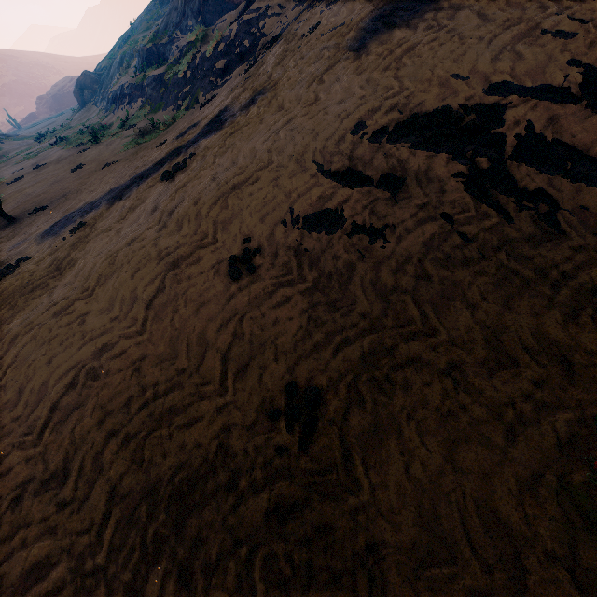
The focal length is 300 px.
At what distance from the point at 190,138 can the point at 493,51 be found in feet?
20.6

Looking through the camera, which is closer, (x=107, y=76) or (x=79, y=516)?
(x=79, y=516)

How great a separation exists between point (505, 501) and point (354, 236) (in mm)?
2572

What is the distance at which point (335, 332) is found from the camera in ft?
9.46

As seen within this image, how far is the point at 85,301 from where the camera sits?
13.8 feet

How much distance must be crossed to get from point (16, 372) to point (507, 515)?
5170mm

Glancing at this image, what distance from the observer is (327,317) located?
2.99 m

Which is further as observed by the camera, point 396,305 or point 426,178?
point 426,178

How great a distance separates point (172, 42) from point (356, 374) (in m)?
26.5

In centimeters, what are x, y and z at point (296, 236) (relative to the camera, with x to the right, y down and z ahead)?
(-3, -74, 358)

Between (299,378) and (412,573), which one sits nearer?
(412,573)

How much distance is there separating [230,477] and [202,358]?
1210 millimetres

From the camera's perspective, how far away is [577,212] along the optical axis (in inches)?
112

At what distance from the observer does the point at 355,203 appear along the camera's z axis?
3537mm

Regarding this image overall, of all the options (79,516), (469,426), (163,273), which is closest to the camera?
(469,426)

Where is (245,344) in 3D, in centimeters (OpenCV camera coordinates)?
(-54, 48, 308)

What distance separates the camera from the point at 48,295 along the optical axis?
15.6 feet

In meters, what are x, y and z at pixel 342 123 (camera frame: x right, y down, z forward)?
(0.61, -2.41, 4.11)

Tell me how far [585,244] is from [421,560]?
2903 millimetres

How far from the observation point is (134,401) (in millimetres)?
3012

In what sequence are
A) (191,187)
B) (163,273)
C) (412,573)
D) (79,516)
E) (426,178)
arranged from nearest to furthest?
1. (412,573)
2. (79,516)
3. (426,178)
4. (163,273)
5. (191,187)

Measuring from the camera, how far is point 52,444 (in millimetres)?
2936

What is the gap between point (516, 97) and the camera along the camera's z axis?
10.9 feet
